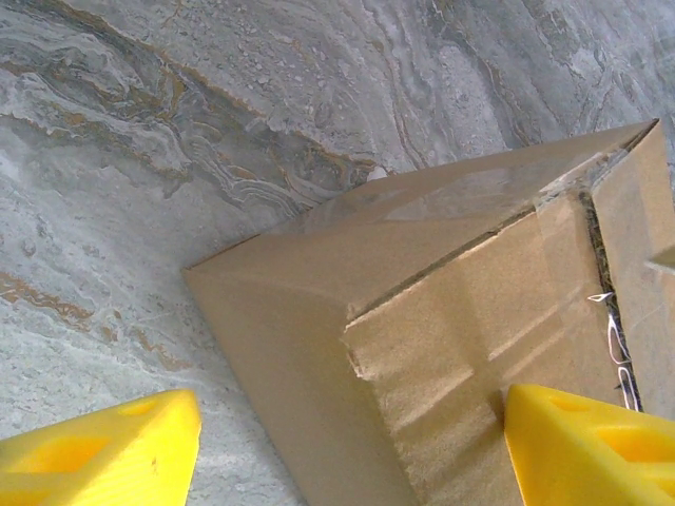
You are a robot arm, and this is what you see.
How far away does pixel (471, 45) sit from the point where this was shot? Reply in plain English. Measured from the camera, pixel (471, 45) is 32.5 centimeters away.
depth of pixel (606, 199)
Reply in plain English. From where the picture was taken, pixel (606, 199) is about 11.2 centimeters away.
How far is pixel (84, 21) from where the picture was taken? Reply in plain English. Along the camera's viewing axis, pixel (84, 21) is 19.0 centimeters out.
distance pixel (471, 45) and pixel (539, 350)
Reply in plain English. The segment joining pixel (471, 45) and pixel (539, 350) has a length of 29.9 centimeters.
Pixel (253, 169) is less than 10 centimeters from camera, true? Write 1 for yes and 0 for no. 0
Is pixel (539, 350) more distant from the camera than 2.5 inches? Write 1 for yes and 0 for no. 1
